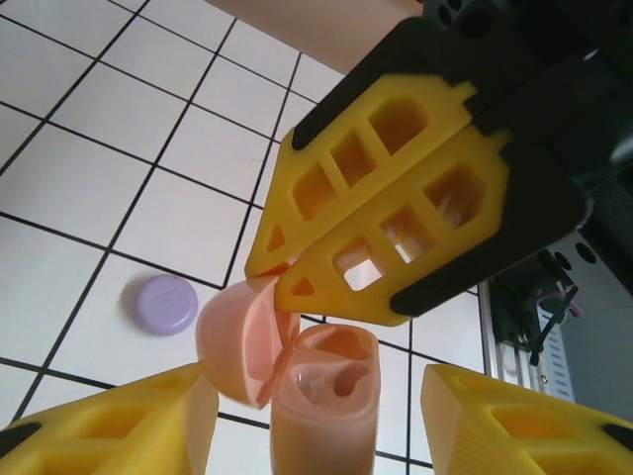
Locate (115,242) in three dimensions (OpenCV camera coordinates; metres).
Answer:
(-0.168, 0.003, 0.327)

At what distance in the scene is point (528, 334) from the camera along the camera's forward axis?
1.565ft

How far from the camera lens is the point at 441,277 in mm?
75

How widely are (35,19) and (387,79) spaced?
0.479 metres

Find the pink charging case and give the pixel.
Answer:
(326, 396)

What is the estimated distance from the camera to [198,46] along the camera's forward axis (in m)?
0.483

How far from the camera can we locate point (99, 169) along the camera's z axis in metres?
0.352

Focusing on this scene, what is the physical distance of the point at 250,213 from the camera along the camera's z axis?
39.9 cm

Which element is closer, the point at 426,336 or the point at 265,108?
the point at 426,336

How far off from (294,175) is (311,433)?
0.055 meters

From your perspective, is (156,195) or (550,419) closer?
(550,419)

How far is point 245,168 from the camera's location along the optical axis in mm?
423

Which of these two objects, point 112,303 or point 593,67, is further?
point 112,303

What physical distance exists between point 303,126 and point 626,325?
2.330 feet

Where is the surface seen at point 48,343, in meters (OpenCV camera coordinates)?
(-0.188, 0.074, 0.274)

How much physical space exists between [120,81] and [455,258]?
0.439 meters

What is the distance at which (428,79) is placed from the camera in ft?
0.251

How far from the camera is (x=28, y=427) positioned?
0.206 ft
